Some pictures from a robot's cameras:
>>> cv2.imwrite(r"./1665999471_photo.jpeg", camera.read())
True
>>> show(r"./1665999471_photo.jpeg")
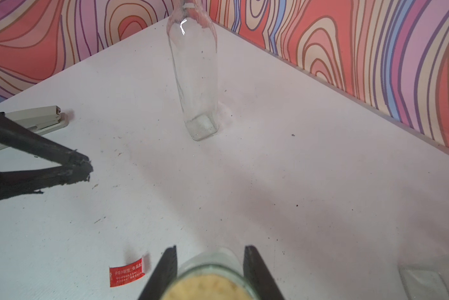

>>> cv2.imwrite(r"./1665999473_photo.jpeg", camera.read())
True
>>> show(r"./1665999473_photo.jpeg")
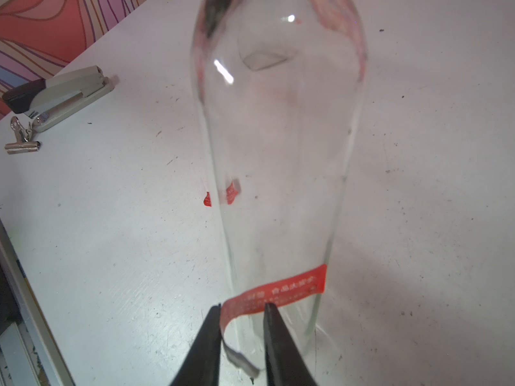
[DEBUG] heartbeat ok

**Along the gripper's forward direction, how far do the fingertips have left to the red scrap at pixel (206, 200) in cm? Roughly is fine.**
17 cm

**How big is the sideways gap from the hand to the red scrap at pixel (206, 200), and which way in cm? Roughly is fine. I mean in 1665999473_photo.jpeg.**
left: 5 cm

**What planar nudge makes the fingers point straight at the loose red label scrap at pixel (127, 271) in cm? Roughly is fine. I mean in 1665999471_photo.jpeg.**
left: 12 cm, down: 19 cm

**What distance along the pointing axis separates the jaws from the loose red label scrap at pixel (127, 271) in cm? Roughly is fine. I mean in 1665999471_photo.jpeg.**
12 cm

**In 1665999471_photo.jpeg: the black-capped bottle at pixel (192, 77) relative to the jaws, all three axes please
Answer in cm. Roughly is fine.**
left: 3 cm, up: 2 cm, forward: 24 cm

